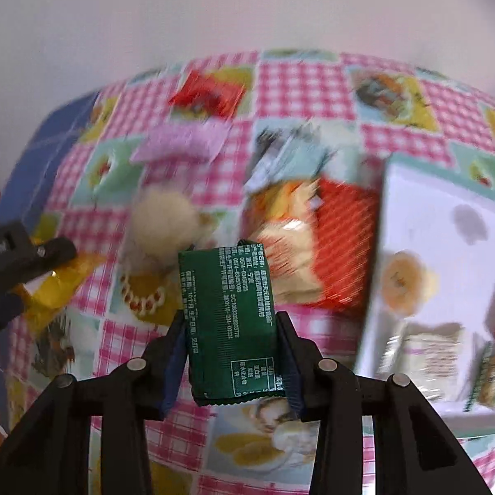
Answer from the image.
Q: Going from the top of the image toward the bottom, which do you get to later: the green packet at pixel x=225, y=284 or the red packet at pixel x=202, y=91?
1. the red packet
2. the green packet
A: 2
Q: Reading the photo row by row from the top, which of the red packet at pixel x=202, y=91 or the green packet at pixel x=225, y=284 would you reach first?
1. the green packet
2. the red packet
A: 2
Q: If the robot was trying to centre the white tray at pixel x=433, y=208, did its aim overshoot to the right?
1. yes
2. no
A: 2
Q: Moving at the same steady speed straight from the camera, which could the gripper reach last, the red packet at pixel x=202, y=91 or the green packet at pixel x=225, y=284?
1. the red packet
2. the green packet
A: 1
